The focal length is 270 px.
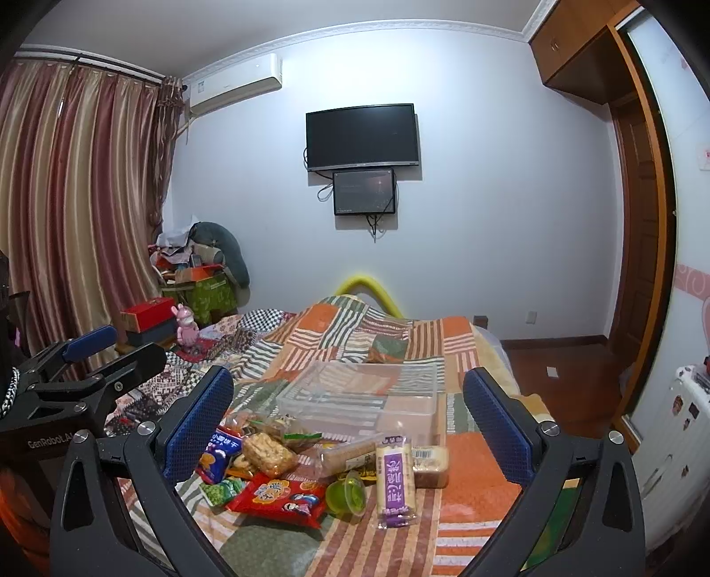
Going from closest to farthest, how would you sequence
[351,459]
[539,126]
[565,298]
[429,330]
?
[351,459] → [429,330] → [539,126] → [565,298]

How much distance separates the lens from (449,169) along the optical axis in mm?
1544

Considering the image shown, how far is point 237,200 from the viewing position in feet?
6.165

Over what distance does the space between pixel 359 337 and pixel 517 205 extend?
1.458m

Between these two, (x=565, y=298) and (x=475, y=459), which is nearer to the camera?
(x=475, y=459)

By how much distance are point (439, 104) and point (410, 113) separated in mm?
241

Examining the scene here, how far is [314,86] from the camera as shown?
1.546 meters

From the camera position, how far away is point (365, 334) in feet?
2.938

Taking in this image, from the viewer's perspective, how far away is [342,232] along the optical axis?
1798 mm

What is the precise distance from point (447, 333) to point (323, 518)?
72.9 cm

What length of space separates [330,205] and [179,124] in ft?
5.617

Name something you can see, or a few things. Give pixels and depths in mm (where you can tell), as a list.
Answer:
- clear plastic box [359, 397]
- purple-labelled bar [395, 477]: 262 mm
- green jelly cup [346, 491]: 250 mm

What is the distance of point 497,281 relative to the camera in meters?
1.670

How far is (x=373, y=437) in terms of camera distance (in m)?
0.335

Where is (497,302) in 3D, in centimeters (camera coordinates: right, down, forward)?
(104.8, 5.1, 170.7)

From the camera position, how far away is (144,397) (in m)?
0.735

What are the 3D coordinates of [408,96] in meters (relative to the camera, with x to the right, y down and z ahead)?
(0.414, -1.329, 1.452)

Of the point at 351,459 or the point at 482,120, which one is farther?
the point at 482,120
